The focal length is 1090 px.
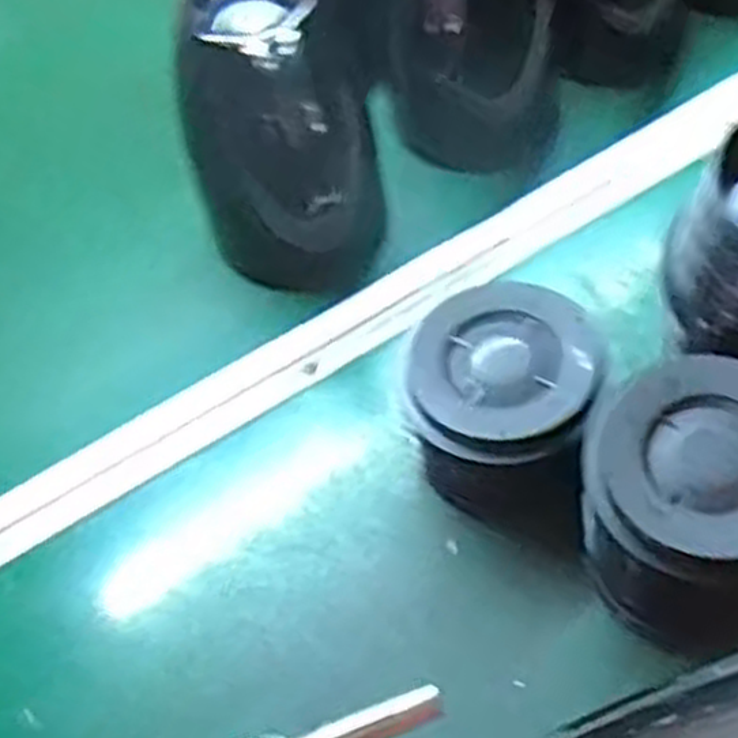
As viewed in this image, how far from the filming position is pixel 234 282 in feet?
2.591

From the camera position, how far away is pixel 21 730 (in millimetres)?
629

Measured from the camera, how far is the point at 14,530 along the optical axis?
2.275 feet

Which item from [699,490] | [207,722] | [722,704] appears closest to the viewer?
[722,704]

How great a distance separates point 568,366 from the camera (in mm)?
617

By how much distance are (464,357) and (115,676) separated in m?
0.274

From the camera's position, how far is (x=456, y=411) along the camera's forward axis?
60.1 cm

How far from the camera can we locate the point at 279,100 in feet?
2.082

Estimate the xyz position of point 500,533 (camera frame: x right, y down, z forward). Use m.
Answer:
(0.082, 0.102, 0.661)

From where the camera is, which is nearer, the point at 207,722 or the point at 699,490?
the point at 699,490

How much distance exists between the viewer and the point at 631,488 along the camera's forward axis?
20.76 inches

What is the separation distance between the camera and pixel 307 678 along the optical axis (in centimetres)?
62.7

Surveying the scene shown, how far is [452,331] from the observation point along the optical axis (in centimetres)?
63.4

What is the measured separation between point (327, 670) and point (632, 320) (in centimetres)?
30.8

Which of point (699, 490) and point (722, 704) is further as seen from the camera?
point (699, 490)

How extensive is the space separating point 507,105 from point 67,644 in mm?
474

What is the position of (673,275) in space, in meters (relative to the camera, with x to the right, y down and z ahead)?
(0.181, -0.055, 0.631)

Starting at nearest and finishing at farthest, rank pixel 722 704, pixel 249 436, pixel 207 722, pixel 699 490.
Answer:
pixel 722 704, pixel 699 490, pixel 207 722, pixel 249 436

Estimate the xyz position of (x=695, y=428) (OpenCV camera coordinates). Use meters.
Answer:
(0.167, 0.031, 0.540)

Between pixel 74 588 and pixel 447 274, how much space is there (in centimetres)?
31.3

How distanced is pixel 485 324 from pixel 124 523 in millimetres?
258

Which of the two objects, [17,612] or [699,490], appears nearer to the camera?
[699,490]

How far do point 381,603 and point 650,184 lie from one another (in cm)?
36.4
